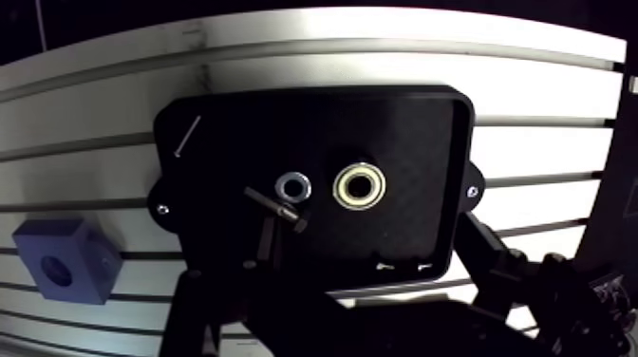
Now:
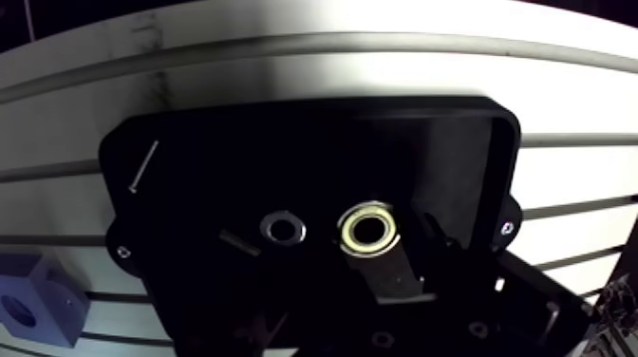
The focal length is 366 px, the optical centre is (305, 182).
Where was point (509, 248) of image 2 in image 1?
[473, 210]
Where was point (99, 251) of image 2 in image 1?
[139, 212]
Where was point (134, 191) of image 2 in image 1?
[178, 156]
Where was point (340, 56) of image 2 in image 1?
[342, 55]
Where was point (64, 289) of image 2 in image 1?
[102, 248]
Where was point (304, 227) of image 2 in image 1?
[309, 185]
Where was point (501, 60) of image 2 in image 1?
[461, 58]
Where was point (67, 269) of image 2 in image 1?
[106, 231]
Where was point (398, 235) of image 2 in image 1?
[382, 192]
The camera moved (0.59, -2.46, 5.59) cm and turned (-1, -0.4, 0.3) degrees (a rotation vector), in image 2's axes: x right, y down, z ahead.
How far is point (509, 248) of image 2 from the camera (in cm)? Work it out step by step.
Same point in image 1: (473, 210)
Lens distortion: too large to triangulate
Estimated depth ≈ 20.8 cm
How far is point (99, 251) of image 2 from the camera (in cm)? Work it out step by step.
Same point in image 1: (139, 212)
Lens distortion: too large to triangulate
Estimated depth ≈ 20.2 cm
